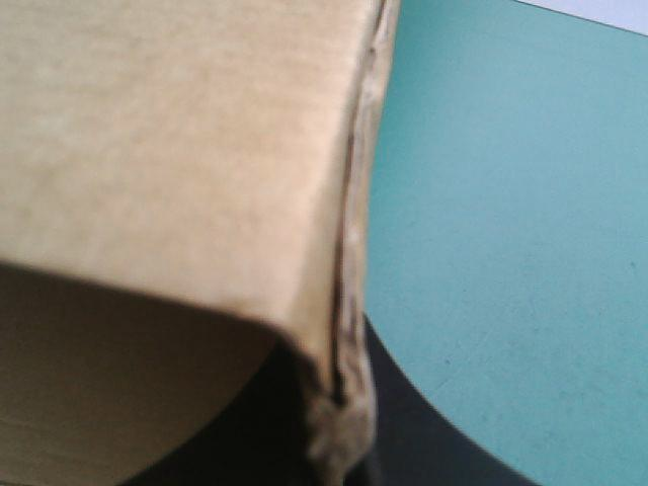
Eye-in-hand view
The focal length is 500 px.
Q1. Of pixel <550, 36> and pixel <556, 217>, which one is farther from the camera?
A1. Between pixel <556, 217> and pixel <550, 36>, the more distant from the lens is pixel <550, 36>.

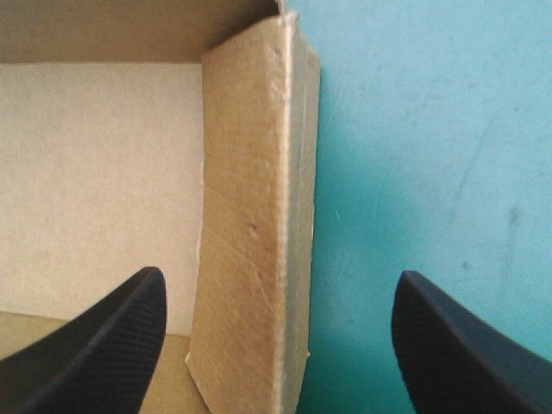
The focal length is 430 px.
Q2. Of pixel <403, 372> and pixel <361, 80>, which one is farther from the camera?
A2. Between pixel <361, 80> and pixel <403, 372>, the more distant from the lens is pixel <361, 80>.

